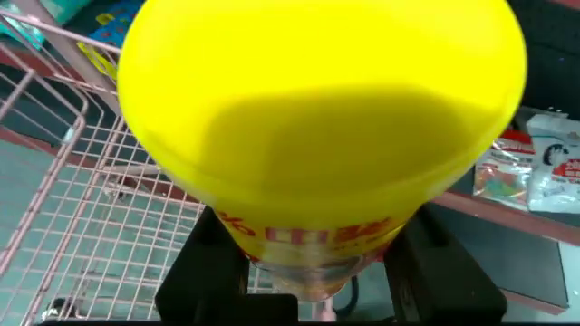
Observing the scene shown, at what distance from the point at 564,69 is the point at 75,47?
2.953 feet

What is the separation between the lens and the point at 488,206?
60.7 cm

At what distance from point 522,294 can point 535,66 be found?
2.387 ft

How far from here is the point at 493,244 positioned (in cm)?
96.3

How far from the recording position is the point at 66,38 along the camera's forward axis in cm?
33.9

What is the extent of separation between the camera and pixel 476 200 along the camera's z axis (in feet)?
1.986

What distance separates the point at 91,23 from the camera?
636 mm

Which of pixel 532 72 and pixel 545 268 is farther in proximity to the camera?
pixel 545 268

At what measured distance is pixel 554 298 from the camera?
0.962m

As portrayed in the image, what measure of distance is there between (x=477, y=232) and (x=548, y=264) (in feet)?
0.985

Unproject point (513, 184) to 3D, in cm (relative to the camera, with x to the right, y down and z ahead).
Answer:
(46.3, 3.2, 61.0)

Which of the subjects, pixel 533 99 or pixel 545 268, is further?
pixel 545 268

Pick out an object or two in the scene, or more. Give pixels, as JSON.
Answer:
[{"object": "yellow lid", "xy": [317, 118]}]

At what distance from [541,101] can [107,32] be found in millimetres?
1011

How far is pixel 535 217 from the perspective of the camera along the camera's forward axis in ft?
2.029

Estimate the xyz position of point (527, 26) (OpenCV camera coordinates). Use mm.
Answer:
(460, -276, 569)

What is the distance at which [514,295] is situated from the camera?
0.950 metres
